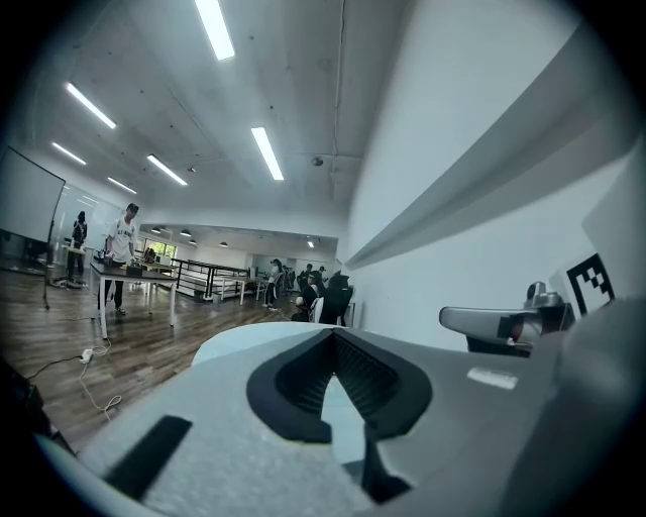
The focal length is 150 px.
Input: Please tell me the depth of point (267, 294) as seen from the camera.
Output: Approximately 422.9 cm.
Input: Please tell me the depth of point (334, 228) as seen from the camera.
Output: Approximately 373.7 cm.
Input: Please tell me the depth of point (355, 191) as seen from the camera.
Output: Approximately 270.2 cm.
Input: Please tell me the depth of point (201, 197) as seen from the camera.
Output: Approximately 379.3 cm.
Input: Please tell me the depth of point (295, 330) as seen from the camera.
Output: Approximately 91.1 cm.
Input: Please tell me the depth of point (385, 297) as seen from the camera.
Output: Approximately 128.2 cm.
